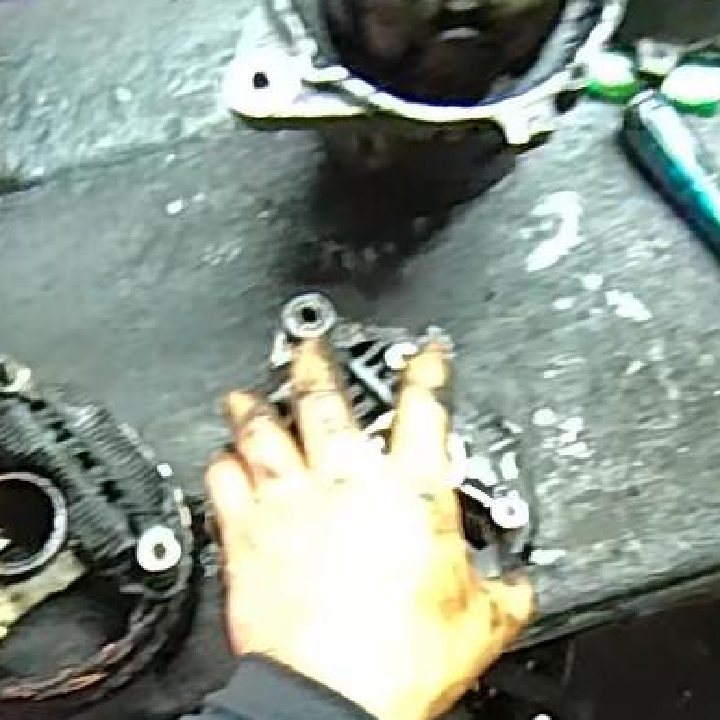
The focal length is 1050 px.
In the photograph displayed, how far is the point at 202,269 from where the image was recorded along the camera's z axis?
1.797ft

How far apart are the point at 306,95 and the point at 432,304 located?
166 mm

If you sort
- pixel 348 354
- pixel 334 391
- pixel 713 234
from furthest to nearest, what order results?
pixel 713 234 > pixel 348 354 > pixel 334 391

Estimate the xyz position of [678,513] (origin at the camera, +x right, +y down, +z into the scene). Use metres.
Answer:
(0.155, 0.076, 0.511)

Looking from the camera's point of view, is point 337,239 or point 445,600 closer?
point 445,600

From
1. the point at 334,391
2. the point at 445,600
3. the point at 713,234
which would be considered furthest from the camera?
the point at 713,234

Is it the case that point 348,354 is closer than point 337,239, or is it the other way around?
point 348,354

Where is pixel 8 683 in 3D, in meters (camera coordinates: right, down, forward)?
(-0.151, 0.140, 0.436)

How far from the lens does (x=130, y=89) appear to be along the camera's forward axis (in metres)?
0.569

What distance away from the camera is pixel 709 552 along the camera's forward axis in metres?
0.503

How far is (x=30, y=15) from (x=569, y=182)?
30.3 cm

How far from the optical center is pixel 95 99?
0.568 metres

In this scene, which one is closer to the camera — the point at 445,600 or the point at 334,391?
the point at 445,600

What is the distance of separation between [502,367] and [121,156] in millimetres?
230

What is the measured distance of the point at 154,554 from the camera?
1.335 ft

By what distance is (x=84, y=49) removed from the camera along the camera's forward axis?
1.885 feet

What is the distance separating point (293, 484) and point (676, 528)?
217 mm

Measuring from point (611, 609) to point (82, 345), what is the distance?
0.304 meters

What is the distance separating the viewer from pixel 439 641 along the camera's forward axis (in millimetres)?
365

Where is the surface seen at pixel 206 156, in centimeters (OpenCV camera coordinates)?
(-8.1, -10.6, 56.2)

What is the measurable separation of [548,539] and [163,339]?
0.719 ft

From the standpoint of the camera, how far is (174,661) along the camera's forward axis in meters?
0.493

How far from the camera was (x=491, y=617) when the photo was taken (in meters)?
0.390
